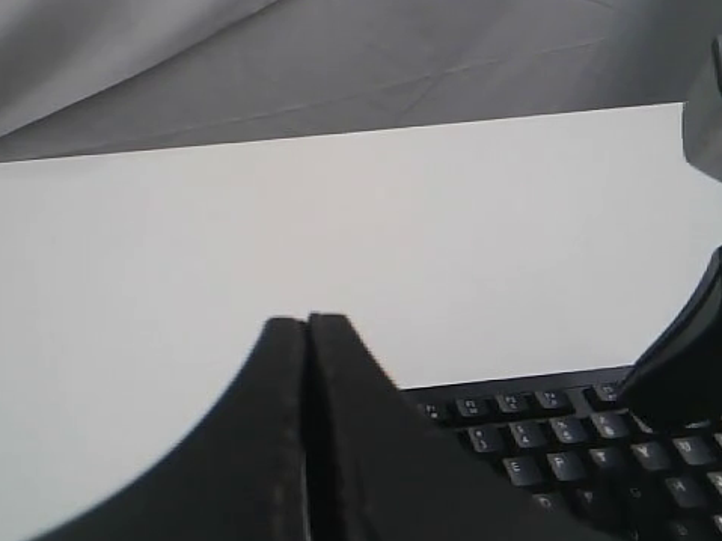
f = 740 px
the keyboard at pixel column 573, row 454 z distance from camera:
32.6 centimetres
lateral and vertical end effector move to the keyboard at pixel column 573, row 454:
right by 11.7 centimetres, down by 14.5 centimetres
